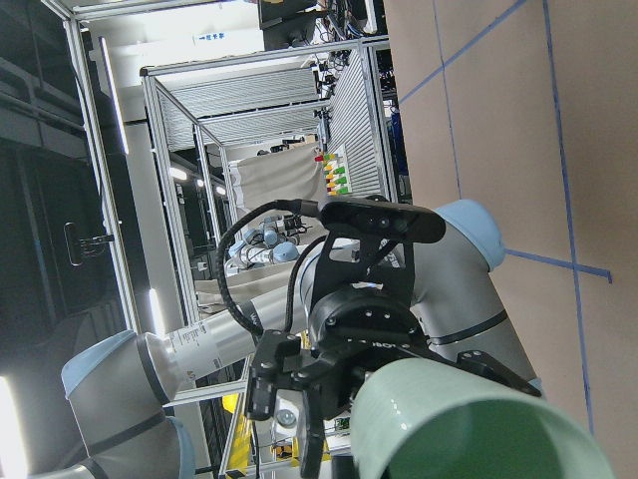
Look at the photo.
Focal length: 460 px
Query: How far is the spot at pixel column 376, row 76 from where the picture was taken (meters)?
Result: 2.03
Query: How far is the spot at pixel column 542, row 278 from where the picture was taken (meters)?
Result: 0.77
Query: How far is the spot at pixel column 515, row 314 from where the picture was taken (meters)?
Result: 0.89
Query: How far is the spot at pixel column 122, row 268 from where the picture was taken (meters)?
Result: 1.39
